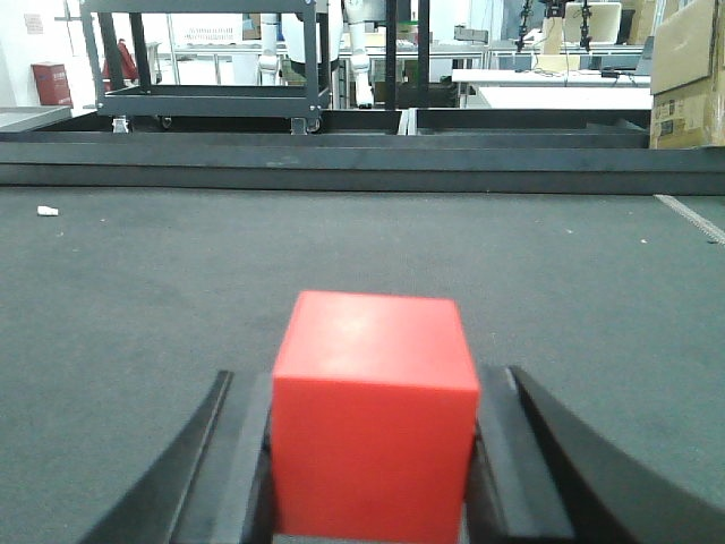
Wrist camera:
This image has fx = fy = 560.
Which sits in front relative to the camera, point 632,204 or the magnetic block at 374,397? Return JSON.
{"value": "magnetic block at 374,397"}

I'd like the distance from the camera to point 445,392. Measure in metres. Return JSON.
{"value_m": 0.102}

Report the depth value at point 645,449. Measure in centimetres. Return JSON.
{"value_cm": 41.0}

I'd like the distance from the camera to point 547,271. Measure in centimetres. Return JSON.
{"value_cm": 68.1}

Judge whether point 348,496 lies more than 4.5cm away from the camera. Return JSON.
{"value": true}

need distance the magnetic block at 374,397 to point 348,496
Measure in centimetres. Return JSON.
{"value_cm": 2.4}

